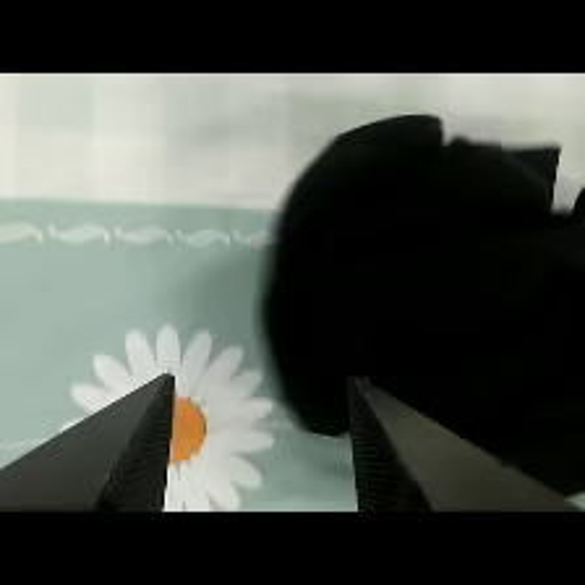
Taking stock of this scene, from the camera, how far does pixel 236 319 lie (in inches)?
14.35

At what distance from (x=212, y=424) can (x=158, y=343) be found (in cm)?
5.5

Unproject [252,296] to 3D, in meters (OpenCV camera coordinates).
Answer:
(-0.012, -0.004, 0.369)

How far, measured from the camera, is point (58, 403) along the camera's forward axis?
32.7 cm

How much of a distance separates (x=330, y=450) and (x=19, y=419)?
0.581 ft

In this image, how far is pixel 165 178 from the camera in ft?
1.17

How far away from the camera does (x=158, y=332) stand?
1.140 feet

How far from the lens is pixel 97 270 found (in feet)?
1.11

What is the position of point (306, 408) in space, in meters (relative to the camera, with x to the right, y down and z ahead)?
(0.020, 0.063, 0.372)

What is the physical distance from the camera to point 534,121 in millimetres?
453

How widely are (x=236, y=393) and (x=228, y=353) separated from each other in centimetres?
2.3

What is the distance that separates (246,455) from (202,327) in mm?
78

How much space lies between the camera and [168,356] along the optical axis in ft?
1.14

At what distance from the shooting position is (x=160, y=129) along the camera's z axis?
357mm

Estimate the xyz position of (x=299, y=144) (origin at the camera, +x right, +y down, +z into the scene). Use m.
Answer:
(0.016, -0.097, 0.386)

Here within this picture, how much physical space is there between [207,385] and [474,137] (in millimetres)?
250

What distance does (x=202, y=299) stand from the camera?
358mm

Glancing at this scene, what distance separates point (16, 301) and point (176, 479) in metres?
0.13
